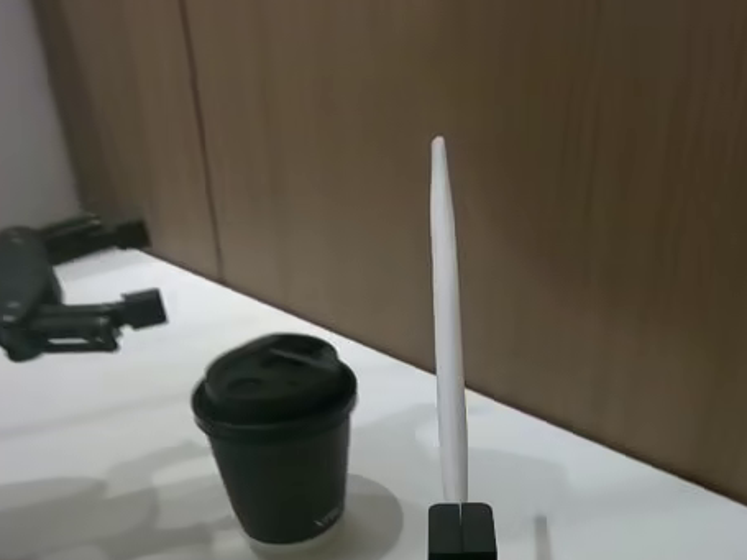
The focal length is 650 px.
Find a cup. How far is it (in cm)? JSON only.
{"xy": [281, 452], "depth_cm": 31.8}
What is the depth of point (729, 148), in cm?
34.0
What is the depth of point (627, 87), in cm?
36.3
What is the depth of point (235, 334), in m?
0.632
